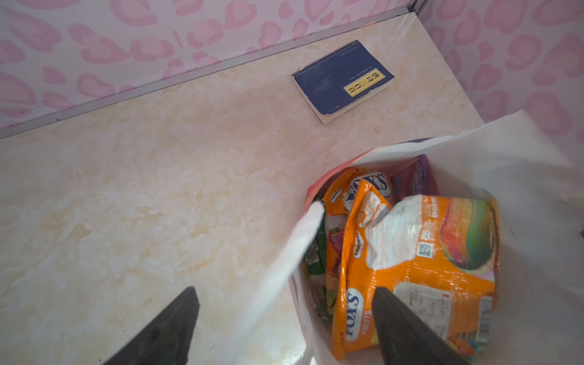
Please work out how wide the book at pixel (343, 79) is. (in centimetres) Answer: Approximately 13.7cm.
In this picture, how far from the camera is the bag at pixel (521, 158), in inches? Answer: 6.1in, roughly.
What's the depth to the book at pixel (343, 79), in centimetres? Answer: The camera is 44.8cm from the book at pixel (343, 79).
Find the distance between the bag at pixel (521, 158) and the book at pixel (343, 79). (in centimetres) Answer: Approximately 35.5cm.
